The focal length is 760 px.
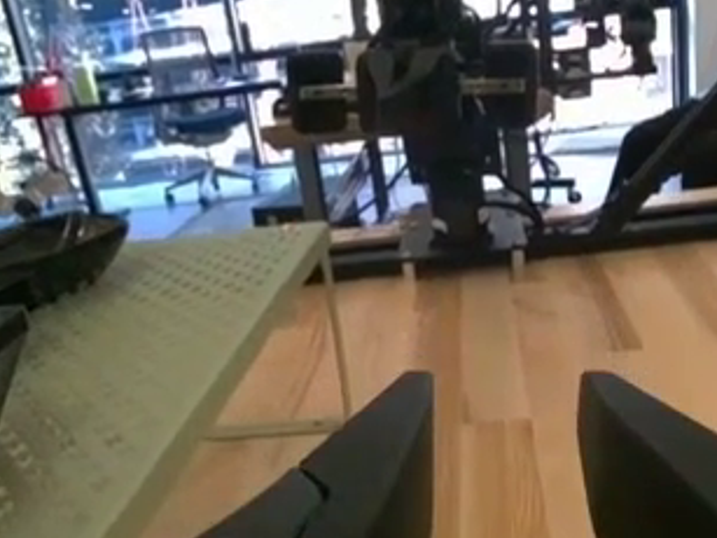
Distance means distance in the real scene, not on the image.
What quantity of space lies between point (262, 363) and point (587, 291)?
0.279 metres

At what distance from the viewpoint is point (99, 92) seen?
14.449ft

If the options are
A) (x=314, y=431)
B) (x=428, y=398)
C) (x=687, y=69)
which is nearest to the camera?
(x=428, y=398)

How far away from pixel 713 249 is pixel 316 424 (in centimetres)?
41.9

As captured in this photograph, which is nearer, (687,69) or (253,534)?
(253,534)

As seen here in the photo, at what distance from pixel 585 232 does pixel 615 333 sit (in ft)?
0.623

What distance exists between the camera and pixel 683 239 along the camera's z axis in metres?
0.706

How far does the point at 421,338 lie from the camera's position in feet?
1.988

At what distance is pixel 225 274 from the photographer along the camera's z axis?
0.386 meters

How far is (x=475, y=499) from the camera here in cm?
39.6

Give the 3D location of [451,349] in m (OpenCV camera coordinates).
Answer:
(0.072, 0.061, 0.573)

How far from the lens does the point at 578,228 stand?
0.734 metres

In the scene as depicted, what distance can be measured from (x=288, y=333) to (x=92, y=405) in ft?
1.294

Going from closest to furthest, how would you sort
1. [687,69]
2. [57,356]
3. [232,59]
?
1. [57,356]
2. [687,69]
3. [232,59]

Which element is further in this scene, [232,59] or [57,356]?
[232,59]

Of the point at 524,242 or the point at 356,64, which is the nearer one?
the point at 356,64

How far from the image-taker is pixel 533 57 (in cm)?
54.3

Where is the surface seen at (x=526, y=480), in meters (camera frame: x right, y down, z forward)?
(0.092, 0.115, 0.403)

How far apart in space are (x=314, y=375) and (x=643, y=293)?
0.280 metres

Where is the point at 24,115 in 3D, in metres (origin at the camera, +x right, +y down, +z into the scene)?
(-1.834, -0.847, 4.416)

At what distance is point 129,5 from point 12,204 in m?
1.272

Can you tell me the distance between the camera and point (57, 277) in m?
0.379

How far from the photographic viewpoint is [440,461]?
0.435 m
